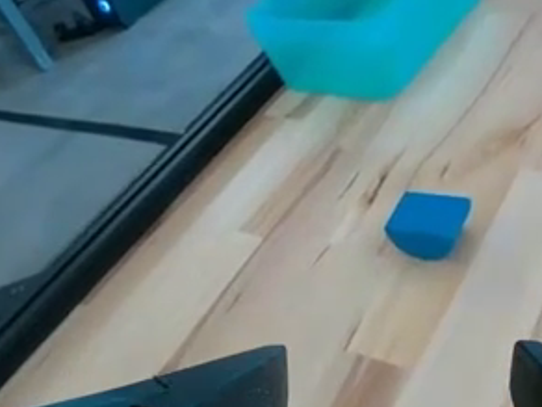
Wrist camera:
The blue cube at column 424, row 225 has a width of 3.8 cm.
